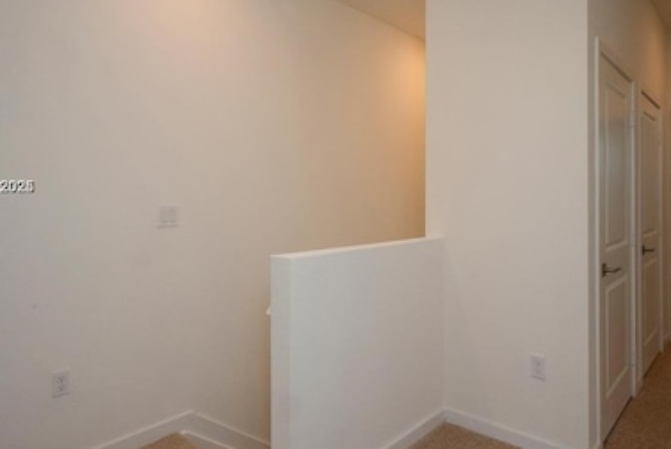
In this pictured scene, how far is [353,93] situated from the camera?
3.52 metres

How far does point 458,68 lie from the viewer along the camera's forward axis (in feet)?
7.99

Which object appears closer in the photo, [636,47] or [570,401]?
[570,401]

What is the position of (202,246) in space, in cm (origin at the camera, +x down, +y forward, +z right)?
(11, 266, -73)

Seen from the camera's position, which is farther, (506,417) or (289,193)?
(289,193)

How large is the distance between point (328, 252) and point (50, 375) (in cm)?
134

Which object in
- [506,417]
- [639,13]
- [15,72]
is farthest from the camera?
[639,13]

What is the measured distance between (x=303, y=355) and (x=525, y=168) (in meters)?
1.38

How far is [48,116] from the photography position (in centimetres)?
211

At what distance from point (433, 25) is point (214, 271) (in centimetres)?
191

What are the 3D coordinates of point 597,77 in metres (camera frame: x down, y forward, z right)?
(-0.71, 2.03, 1.26)

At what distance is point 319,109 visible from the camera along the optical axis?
10.7ft

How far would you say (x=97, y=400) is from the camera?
232 cm

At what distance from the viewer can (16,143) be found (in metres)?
2.04

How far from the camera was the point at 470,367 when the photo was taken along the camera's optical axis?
98.4 inches

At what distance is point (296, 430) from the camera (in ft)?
6.06

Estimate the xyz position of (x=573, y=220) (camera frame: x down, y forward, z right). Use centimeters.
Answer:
(-3, 205, 113)

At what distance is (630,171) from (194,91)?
2.68 meters

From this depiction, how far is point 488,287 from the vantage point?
94.3 inches

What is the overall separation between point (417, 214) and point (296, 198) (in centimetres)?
147

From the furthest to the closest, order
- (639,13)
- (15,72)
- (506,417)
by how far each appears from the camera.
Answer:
(639,13) > (506,417) > (15,72)

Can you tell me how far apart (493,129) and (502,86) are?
0.74 feet
